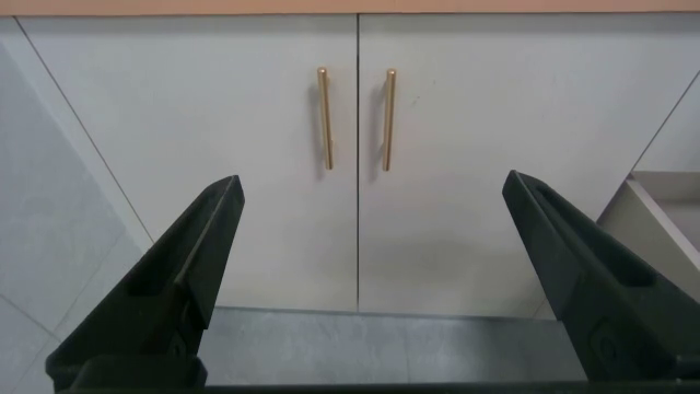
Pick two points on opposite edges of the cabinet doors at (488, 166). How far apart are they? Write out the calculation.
True size ≈ 39.9 cm
Edges: (360, 166), (632, 166)
Apparent size = 632 − 360 = 272 px
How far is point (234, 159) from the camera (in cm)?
53.0
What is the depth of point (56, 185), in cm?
50.5
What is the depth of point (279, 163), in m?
0.53
